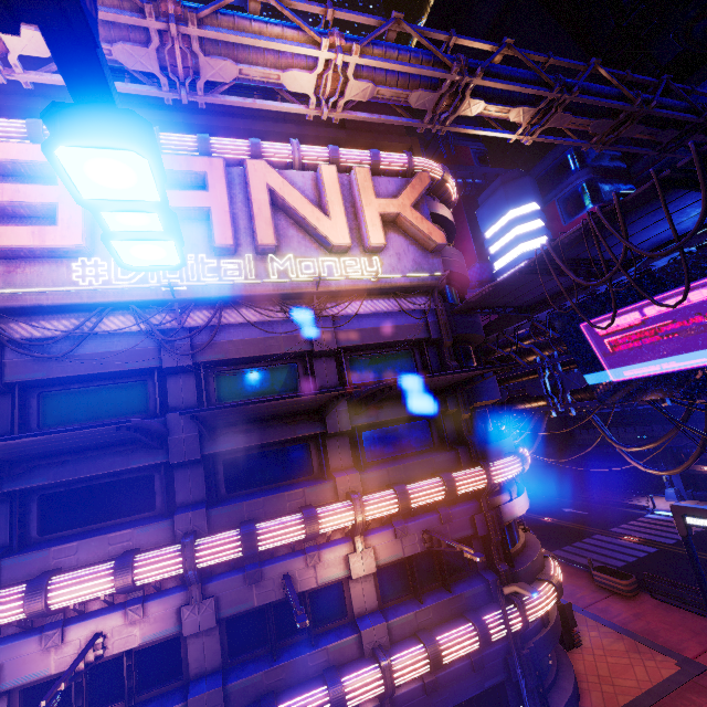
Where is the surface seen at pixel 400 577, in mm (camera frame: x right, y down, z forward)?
(1691, 8058, 12734)

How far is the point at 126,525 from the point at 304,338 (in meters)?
7.90

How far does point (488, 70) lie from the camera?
13883mm

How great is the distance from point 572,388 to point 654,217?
8.68 metres

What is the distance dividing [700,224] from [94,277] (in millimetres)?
14920

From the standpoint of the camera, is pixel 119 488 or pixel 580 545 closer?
pixel 119 488

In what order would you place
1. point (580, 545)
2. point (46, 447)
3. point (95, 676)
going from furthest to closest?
point (580, 545) > point (95, 676) > point (46, 447)

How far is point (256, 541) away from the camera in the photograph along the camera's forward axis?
33.5 ft

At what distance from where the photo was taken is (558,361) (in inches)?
655

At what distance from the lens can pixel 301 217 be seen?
12.5 metres

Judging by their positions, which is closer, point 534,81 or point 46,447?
point 46,447

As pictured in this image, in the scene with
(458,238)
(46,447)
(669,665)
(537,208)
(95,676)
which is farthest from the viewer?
(458,238)

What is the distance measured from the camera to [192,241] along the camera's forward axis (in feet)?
38.3

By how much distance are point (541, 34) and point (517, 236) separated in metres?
35.9

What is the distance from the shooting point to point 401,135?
19656 mm

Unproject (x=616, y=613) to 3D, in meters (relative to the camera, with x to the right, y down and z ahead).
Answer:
(13.58, 13.41, 18.22)

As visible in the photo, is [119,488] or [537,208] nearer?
[119,488]

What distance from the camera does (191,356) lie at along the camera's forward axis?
11750mm

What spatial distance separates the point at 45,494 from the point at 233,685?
25.3ft

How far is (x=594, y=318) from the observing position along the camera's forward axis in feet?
44.7

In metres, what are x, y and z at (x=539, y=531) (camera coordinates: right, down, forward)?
(16.45, 15.76, 31.23)

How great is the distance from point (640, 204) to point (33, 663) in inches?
744

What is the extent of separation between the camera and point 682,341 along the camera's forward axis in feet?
37.8
